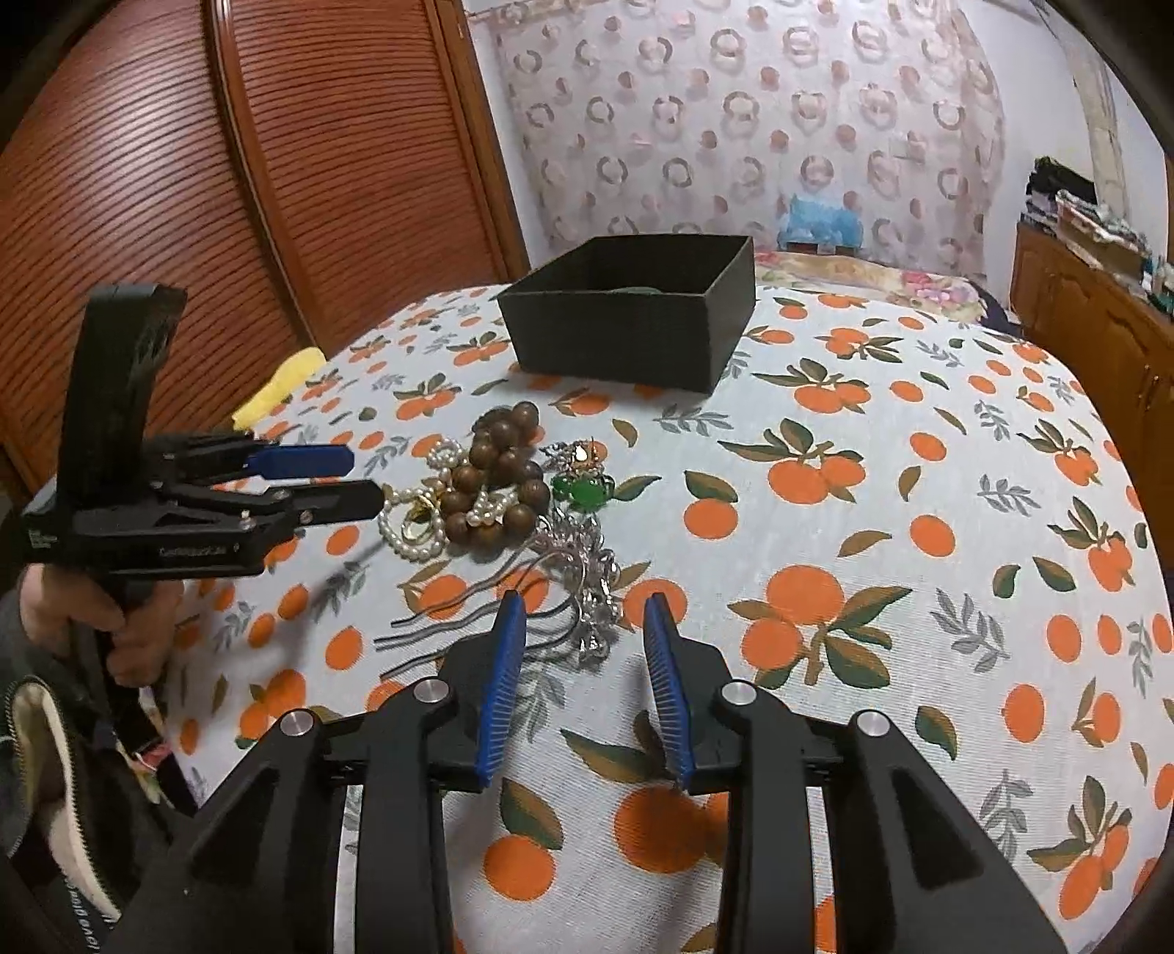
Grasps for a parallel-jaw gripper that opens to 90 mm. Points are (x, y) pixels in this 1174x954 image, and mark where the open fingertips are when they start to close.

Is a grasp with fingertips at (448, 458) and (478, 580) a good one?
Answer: Yes

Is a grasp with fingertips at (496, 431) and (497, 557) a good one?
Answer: Yes

